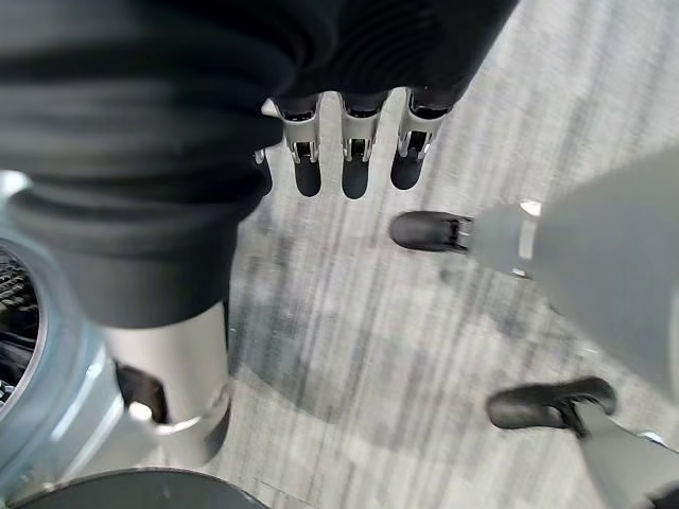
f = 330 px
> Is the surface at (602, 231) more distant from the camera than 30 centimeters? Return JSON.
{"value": false}
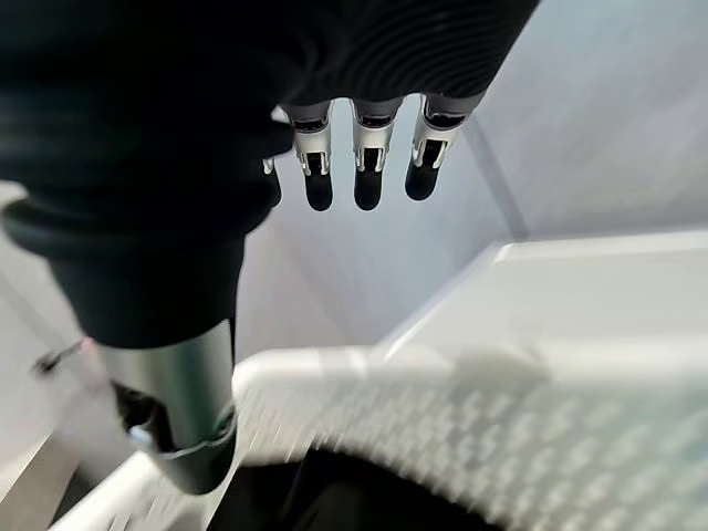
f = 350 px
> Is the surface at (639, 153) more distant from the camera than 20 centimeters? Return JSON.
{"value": true}
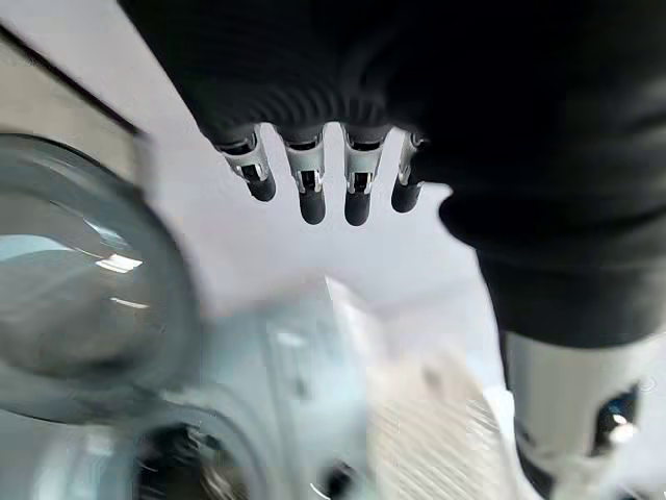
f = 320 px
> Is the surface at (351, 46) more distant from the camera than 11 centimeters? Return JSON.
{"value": false}
